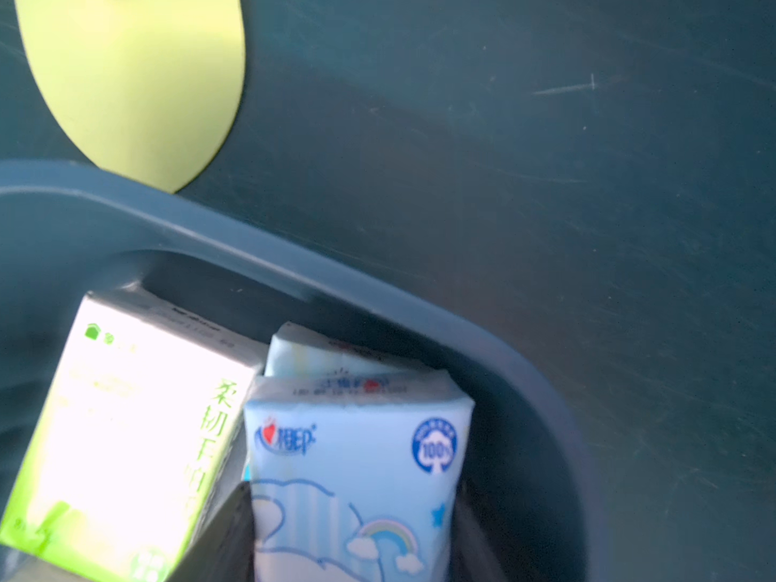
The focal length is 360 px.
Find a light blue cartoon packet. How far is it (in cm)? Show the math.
Location: (358, 444)
Edge pixels: (253, 505), (451, 505)
Size in the image = 451 - 253 = 198 px
Actual size: about 4.2 cm
Depth = focal length * actual size / size in the image = 360 * 4.2 / 198 = 7.6 cm
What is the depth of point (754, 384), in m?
0.141
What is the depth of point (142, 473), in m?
0.101
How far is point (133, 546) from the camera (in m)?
0.100
